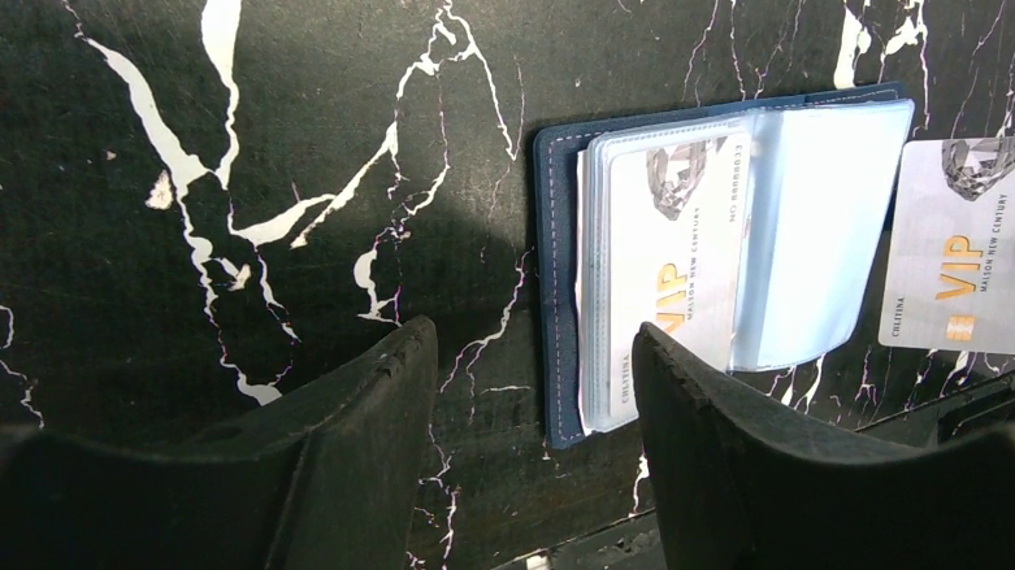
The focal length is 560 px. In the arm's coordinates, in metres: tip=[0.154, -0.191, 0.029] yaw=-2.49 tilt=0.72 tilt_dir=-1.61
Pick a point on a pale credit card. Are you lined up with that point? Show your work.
Pale credit card: at (989, 192)
Spot straight below the gripper: (505, 309)
Error right in the image: about 0.166 m
Error up in the image: about 0.027 m
Image right, in the arm's axes = (cos(yaw), sin(yaw)) = (cos(-2.49), sin(-2.49)) = (-0.795, -0.606)
Image up, in the arm's axes = (-sin(yaw), cos(yaw)) = (0.606, -0.795)
Move = error right * image right + error up * image up = 0.166 * (-0.795, -0.606) + 0.027 * (0.606, -0.795) = (-0.116, -0.122) m
Goal = tip + move = (0.154, -0.191) + (-0.116, -0.122) = (0.038, -0.313) m
Length of the move = sqrt((-0.116)^2 + (-0.122)^2) = 0.168 m
Lined up (within 0.02 m)? 0.168 >= 0.02, so no
